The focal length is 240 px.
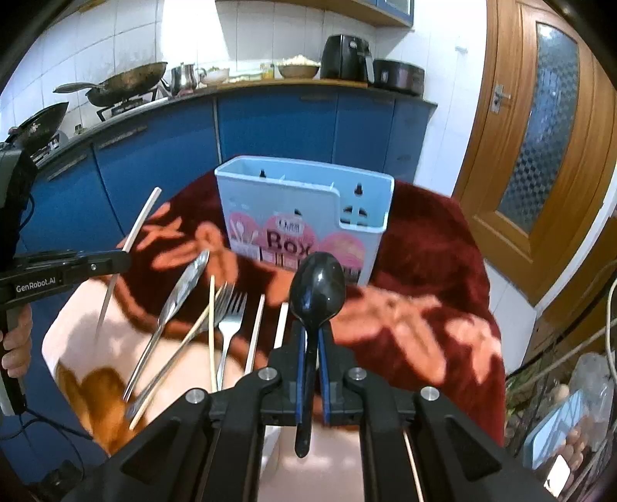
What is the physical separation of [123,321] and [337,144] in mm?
953

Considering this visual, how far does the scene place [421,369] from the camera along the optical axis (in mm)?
191

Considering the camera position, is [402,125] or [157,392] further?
[402,125]

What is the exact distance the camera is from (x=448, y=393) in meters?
0.171

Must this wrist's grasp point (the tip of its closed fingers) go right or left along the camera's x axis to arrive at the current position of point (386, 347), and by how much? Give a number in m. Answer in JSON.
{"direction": "right", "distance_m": 0.074}

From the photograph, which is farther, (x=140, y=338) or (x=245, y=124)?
(x=245, y=124)

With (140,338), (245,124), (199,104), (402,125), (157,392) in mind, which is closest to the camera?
(157,392)

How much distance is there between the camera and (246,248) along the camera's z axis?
0.289 metres

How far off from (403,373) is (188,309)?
0.747 ft

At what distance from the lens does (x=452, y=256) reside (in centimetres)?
29.3

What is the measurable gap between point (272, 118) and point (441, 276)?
69.7 centimetres

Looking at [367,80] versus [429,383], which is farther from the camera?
[367,80]

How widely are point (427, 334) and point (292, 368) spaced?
0.619 ft

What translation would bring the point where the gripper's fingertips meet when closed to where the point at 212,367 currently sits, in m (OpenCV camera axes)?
(-0.086, 0.051, 0.054)

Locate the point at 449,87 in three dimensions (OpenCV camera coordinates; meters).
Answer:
(0.809, -1.042, 0.885)

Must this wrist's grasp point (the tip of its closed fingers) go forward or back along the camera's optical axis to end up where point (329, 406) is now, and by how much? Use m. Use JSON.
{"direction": "back", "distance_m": 0.060}

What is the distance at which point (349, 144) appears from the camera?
92.5cm

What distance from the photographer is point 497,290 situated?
104.6 cm

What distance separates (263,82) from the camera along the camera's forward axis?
53.4cm

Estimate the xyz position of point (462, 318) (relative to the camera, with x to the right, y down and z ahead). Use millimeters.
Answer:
(178, 59, 227)

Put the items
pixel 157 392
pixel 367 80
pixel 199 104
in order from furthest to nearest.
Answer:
pixel 367 80 → pixel 199 104 → pixel 157 392

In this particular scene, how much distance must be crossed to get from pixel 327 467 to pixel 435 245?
1.027 feet

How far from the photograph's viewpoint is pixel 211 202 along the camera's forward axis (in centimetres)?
38.3

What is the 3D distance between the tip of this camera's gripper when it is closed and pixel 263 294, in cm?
13.2

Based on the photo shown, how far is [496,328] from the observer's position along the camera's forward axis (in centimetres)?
22.2

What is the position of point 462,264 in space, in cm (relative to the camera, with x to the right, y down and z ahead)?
(21.6, -0.4, 28.3)

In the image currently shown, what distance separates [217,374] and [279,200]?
0.566ft
